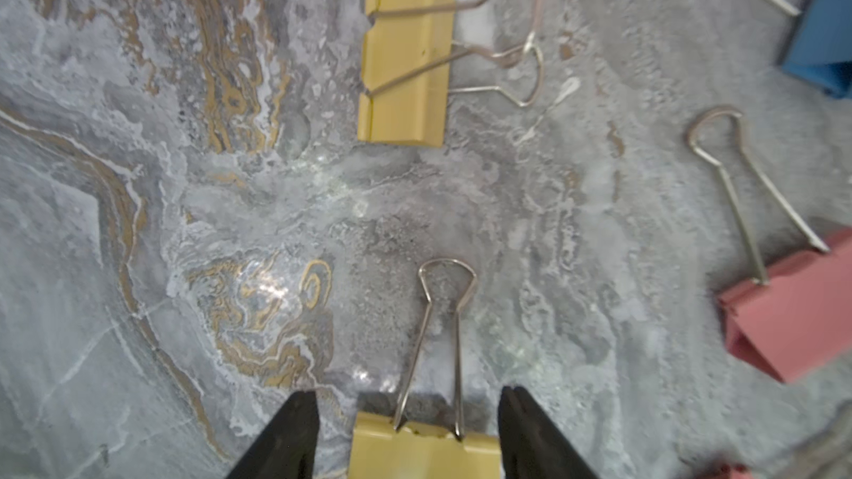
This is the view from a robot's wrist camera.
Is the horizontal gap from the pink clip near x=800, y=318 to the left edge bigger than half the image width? Yes
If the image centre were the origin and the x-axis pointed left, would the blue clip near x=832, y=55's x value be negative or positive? Negative
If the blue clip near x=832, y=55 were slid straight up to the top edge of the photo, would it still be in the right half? Yes
